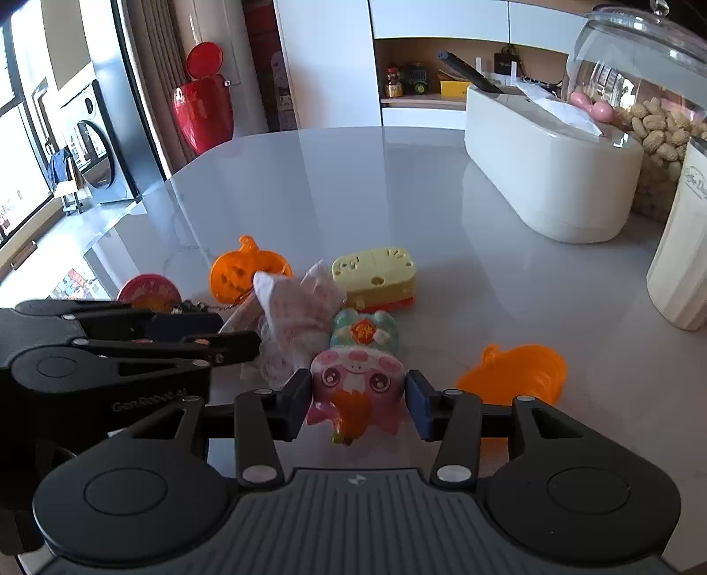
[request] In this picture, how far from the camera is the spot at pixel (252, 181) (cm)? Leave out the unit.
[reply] 39.5
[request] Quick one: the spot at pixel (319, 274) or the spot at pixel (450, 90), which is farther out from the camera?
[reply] spot at pixel (450, 90)
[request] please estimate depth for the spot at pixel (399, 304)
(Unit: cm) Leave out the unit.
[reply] 21.4
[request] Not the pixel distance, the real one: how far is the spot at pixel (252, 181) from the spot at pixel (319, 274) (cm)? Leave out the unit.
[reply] 27.5
